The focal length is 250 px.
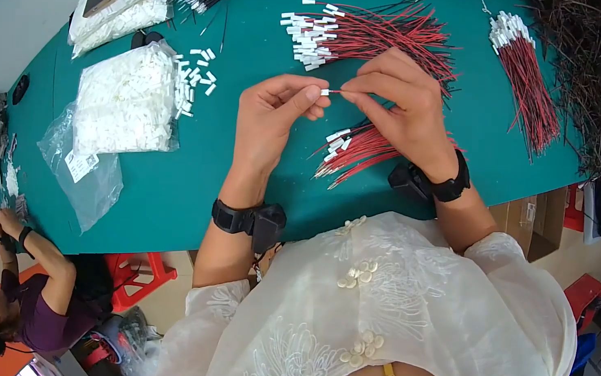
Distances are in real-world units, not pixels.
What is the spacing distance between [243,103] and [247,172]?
0.236 ft

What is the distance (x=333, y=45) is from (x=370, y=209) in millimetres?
241

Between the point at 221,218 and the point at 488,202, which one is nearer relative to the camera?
the point at 221,218

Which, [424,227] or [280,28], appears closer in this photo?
[280,28]

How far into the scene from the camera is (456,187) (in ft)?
0.800

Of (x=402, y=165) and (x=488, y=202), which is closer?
(x=402, y=165)

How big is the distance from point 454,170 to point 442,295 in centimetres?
13.2

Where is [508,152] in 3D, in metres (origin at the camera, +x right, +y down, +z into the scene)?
(0.364, -0.064, 0.324)

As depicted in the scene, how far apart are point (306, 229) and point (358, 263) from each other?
0.150m

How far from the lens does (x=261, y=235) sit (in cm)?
29.0

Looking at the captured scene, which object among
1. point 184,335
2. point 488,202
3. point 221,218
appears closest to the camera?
point 184,335

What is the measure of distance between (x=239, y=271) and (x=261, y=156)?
0.562ft

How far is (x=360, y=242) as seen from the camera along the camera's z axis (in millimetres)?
260

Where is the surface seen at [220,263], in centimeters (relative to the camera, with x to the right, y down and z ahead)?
(-10.6, 10.0, 31.2)

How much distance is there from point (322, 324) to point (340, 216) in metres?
0.189

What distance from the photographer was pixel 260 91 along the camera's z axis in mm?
240

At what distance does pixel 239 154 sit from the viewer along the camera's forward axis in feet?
0.838

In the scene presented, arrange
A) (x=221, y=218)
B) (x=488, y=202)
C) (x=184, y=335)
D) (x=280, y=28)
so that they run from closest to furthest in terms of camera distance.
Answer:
(x=184, y=335) → (x=221, y=218) → (x=280, y=28) → (x=488, y=202)

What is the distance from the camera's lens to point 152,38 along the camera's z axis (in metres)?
0.323

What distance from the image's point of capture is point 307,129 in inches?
13.38

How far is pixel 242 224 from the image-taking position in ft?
0.961

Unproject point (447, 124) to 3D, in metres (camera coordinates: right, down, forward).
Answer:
(0.225, -0.099, 0.330)

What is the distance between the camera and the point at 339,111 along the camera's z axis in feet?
1.091
